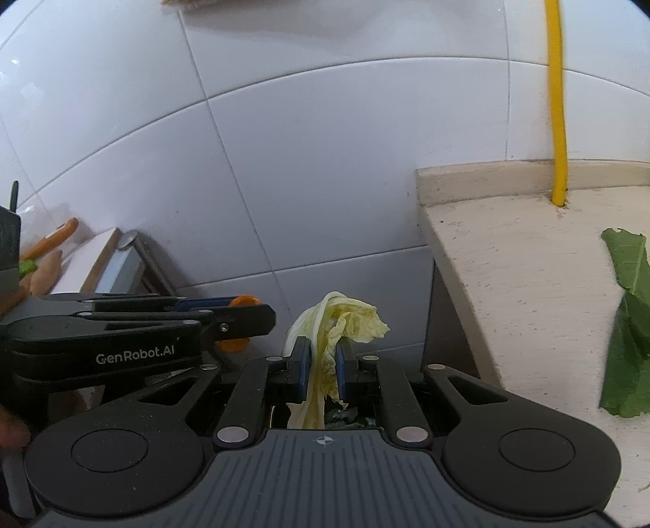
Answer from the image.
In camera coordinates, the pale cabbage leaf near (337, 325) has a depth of 15.1 cm.
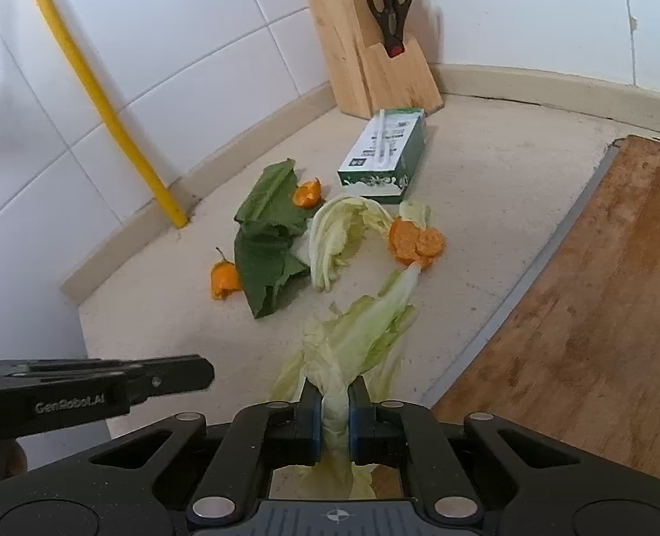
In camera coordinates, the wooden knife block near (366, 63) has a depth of 45.1 cm.
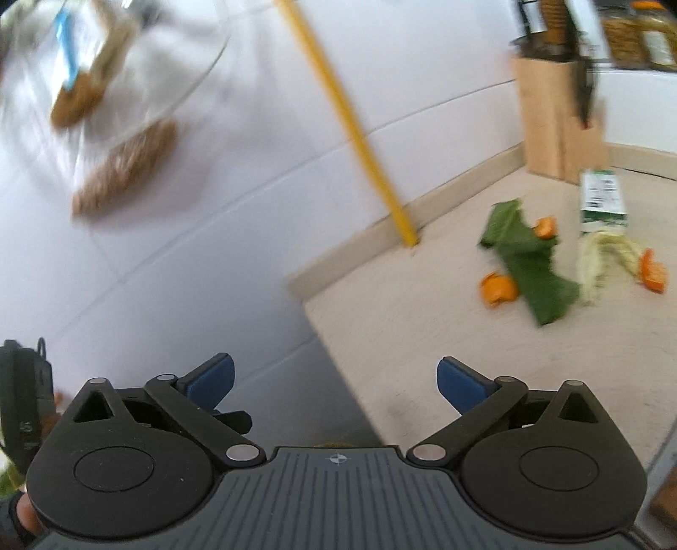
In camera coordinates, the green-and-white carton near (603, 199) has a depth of 25.2 cm.
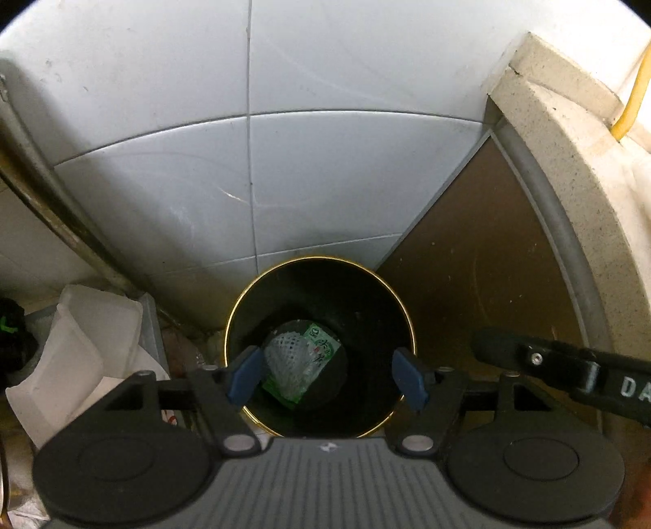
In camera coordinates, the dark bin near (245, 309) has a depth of 35.9 cm.
